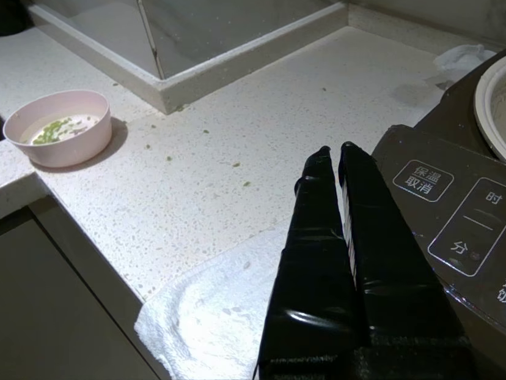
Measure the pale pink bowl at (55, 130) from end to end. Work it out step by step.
Actual span ~ 12.6 cm
Opposite edges: (12, 143), (110, 115)
Apparent span = sqrt((110 - 12)**2 + (143 - 115)**2) = 102 px
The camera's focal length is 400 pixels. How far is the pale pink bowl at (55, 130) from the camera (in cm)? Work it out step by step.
Distance = focal length * actual span / apparent span = 400 * 12.6 / 102 = 49.4 cm
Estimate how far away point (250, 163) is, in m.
0.495
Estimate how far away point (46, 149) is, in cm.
46.0
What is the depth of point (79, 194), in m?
0.461
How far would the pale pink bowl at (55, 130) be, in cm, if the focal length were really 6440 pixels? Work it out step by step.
Distance = focal length * actual span / apparent span = 6440 * 12.6 / 102 = 795.5 cm
